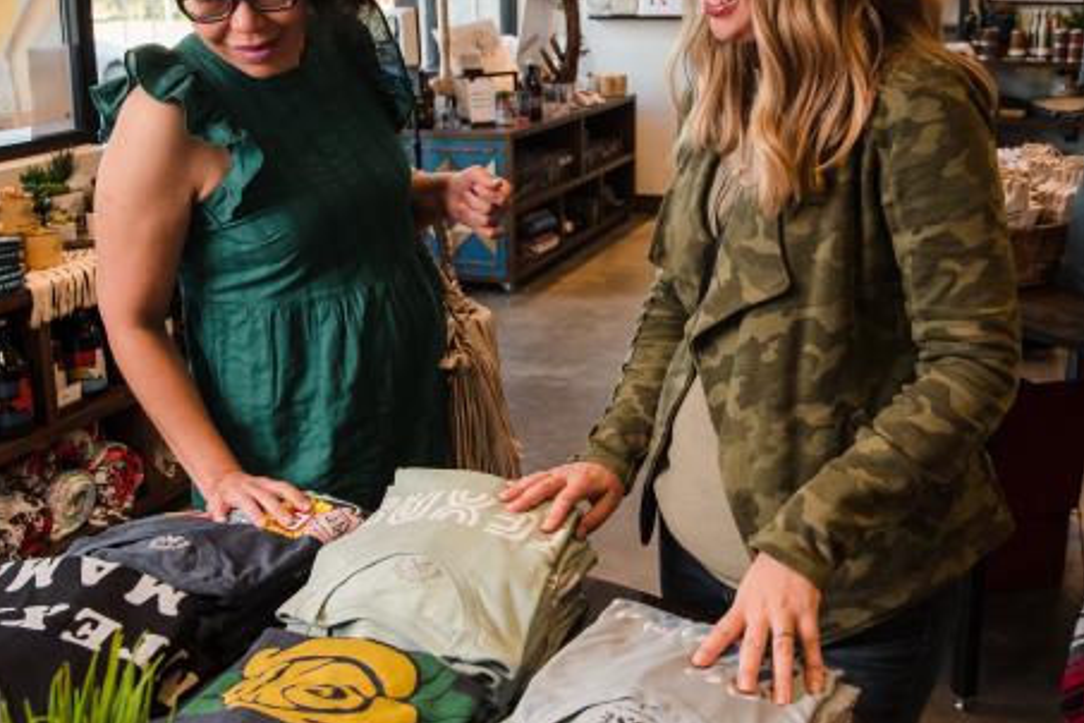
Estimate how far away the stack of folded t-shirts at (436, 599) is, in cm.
116.6
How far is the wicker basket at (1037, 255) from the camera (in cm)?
263.3
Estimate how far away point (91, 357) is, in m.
3.234
